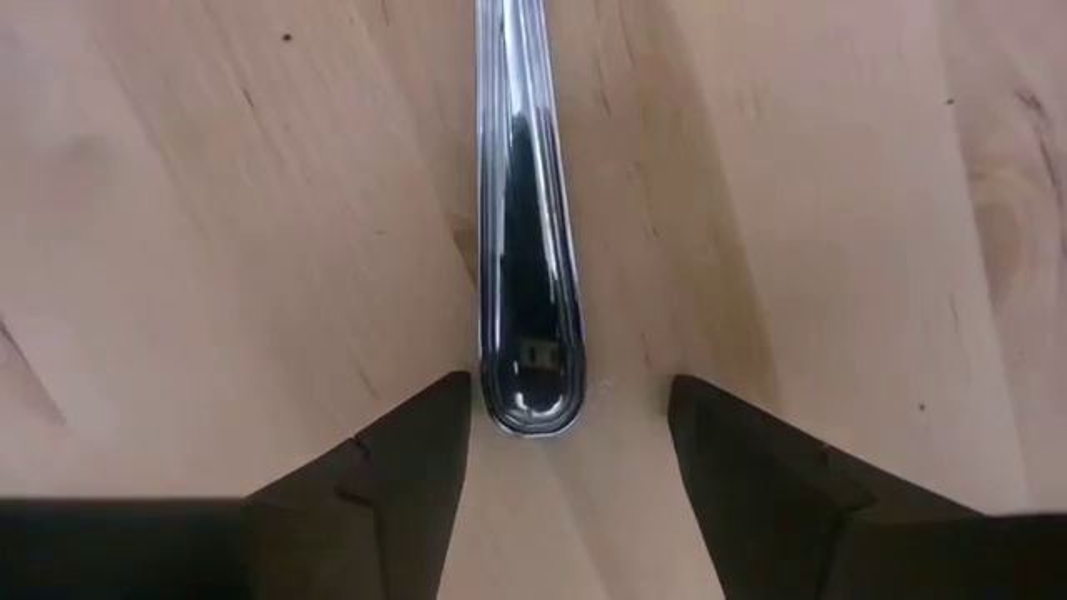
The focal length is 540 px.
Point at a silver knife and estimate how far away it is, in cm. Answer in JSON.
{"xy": [520, 217], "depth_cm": 10.1}
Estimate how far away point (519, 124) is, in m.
0.10
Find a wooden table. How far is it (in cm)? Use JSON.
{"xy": [199, 199], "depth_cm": 10.5}
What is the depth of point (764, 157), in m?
0.10
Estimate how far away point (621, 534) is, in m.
0.12
